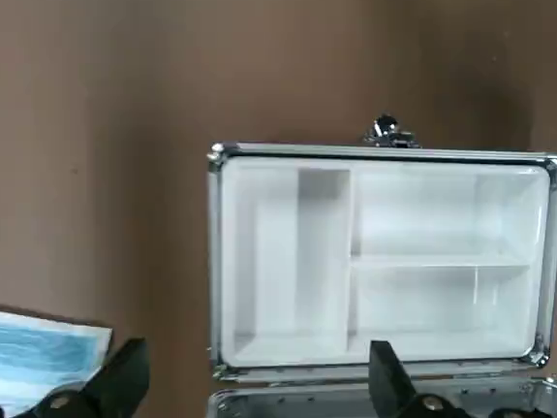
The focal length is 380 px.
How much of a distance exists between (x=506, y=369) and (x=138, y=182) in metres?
0.342

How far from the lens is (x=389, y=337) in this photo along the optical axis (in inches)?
11.24

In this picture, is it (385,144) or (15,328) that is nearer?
(385,144)

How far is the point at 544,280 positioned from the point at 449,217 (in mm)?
84

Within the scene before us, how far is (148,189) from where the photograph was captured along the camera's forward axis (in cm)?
35.0

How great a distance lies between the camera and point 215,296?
243mm

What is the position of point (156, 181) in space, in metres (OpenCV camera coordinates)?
(-0.113, -0.025, 0.350)

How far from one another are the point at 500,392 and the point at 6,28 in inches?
19.39

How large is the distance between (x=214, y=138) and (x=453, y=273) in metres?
0.237

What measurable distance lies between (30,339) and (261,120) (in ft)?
0.960

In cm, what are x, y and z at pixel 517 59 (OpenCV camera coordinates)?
(24.1, -15.0, 37.9)

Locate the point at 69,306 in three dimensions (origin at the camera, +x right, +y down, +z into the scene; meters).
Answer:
(-0.197, 0.092, 0.349)

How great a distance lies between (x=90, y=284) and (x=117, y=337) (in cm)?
5.7

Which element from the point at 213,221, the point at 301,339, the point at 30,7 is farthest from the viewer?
the point at 30,7

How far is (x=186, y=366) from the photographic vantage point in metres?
0.364

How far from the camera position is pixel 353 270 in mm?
278

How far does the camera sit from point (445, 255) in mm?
287

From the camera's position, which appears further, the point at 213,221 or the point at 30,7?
the point at 30,7

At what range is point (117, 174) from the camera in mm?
346

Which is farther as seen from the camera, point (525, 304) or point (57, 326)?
point (57, 326)

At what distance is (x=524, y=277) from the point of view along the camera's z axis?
281mm

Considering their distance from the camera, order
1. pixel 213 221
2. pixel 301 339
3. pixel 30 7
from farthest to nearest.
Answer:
pixel 30 7, pixel 301 339, pixel 213 221

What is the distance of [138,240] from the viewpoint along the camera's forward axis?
352 mm
